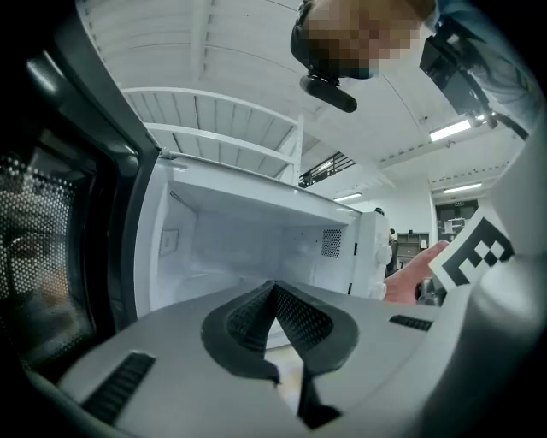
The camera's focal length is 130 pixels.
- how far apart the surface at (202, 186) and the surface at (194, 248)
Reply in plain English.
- The real-world distance between the surface at (202, 186) and the surface at (194, 248) is approximately 0.279m.
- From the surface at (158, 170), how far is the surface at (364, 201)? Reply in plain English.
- The straight-line distance between the surface at (158, 170) and the surface at (364, 201) is 4.889m.
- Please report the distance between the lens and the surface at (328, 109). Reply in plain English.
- Seen from the camera, the surface at (328, 109) lies at a depth of 1.455m.
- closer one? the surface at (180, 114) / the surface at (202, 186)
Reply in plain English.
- Out of the surface at (180, 114) and the surface at (202, 186), closest to the camera is the surface at (202, 186).
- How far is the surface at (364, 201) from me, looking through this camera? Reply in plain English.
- The depth of the surface at (364, 201) is 3.797m.
